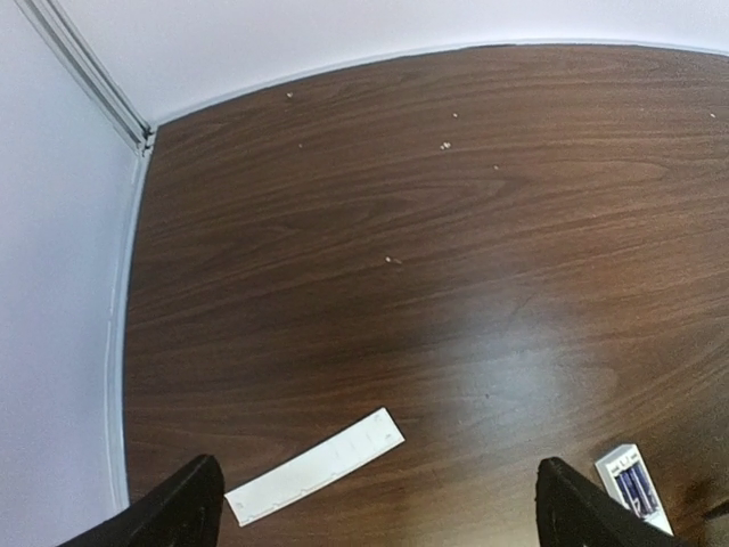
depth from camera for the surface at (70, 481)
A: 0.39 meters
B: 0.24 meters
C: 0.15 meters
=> B
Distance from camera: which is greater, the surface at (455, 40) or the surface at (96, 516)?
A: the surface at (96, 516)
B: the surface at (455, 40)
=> B
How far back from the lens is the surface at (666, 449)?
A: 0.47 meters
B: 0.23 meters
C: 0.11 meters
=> B
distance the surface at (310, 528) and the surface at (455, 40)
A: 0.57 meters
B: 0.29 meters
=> A
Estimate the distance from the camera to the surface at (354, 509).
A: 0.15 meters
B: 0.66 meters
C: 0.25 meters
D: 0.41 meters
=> C
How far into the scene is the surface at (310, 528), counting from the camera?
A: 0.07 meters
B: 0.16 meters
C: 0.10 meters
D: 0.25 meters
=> D
